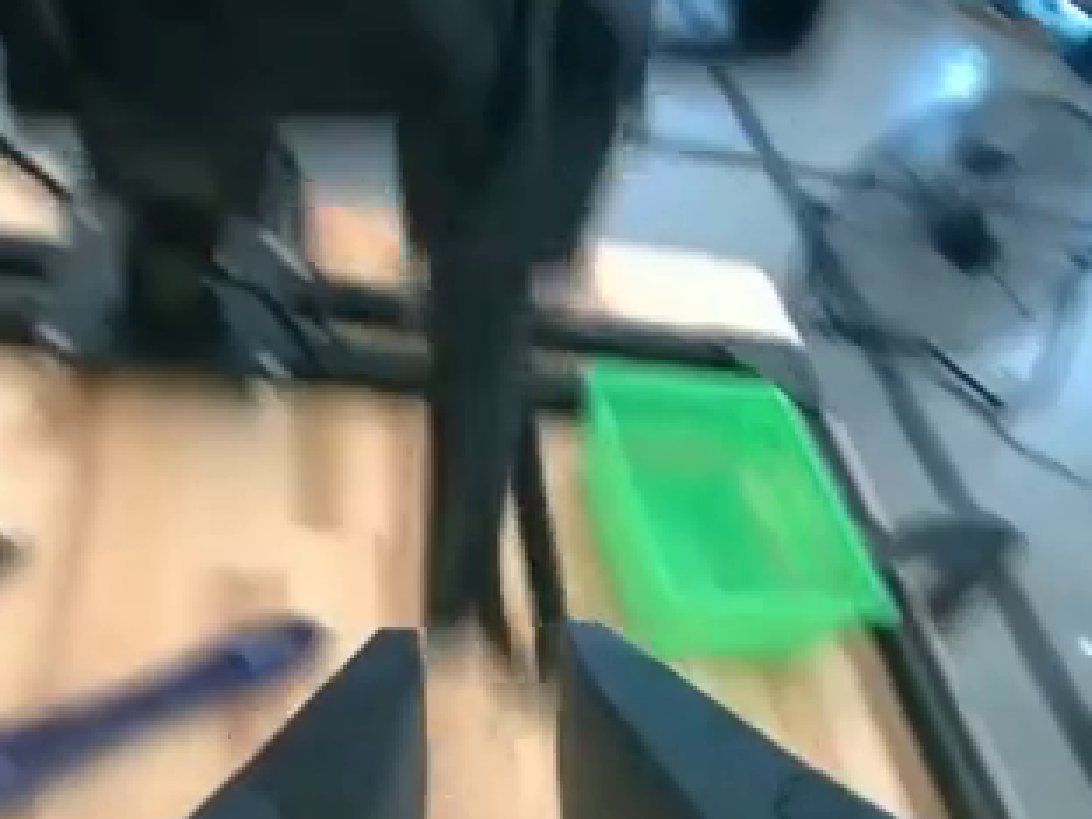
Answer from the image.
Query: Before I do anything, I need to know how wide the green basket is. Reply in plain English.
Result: I'd put it at 120 mm.
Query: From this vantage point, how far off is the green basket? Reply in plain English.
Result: Looks like 587 mm.
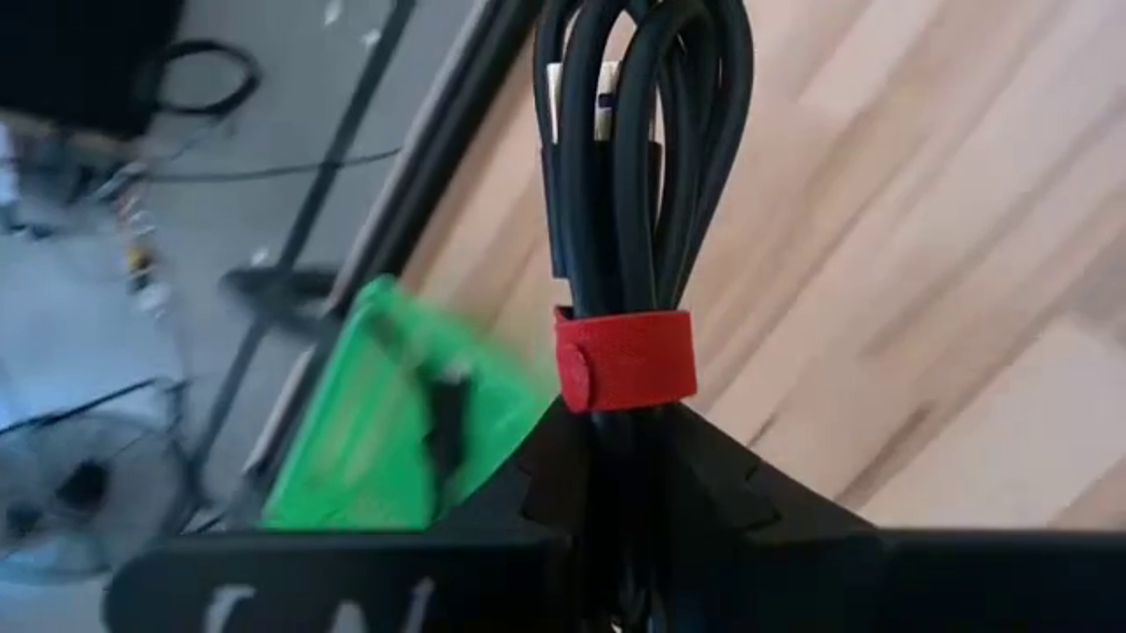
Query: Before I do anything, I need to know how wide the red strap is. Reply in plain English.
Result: I'd put it at 14 mm.
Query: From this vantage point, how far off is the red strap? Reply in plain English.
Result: Looks like 83 mm.
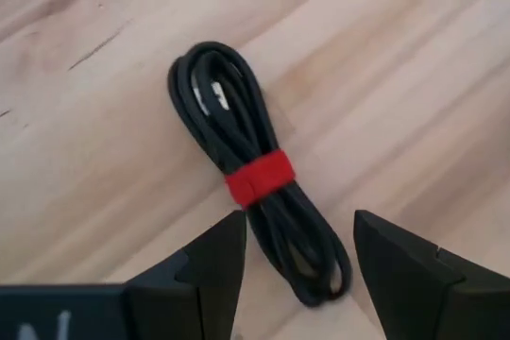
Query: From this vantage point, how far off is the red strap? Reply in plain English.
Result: Looks like 125 mm.
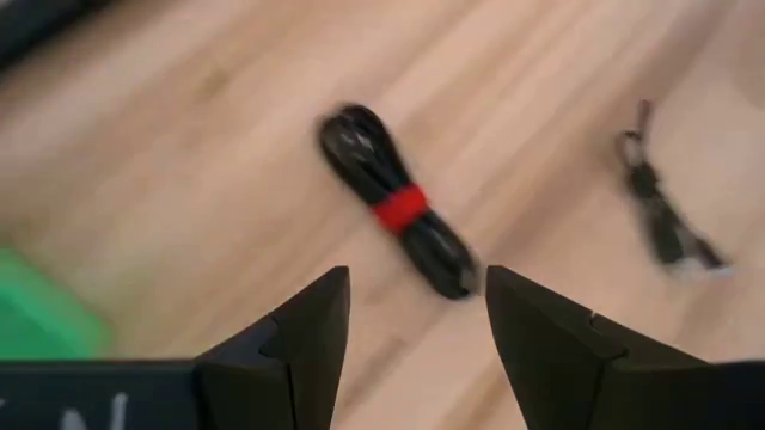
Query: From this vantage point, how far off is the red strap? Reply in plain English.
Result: Looks like 210 mm.
